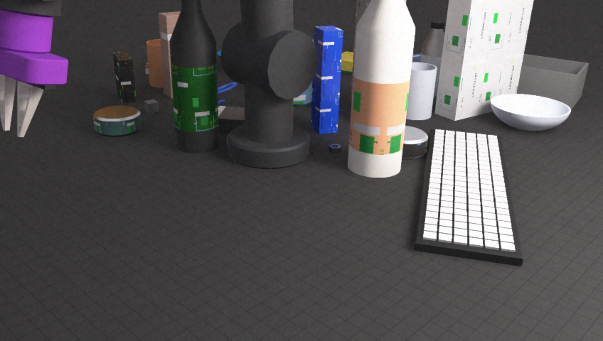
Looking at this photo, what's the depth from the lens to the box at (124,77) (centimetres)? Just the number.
124.4
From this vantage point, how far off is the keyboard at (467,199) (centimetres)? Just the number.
85.5
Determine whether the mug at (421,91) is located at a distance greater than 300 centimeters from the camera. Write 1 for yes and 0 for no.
0
